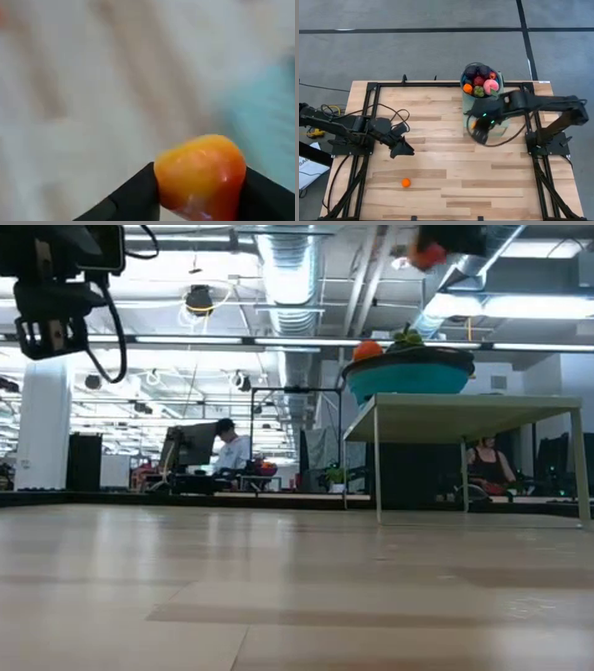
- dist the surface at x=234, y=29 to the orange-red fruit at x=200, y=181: 32 cm.
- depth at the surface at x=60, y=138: 40 cm.
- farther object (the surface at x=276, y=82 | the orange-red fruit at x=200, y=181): The surface at x=276, y=82.
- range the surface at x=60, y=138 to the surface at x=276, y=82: 29 cm.
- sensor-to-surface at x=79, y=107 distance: 40 cm.
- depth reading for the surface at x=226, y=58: 36 cm.
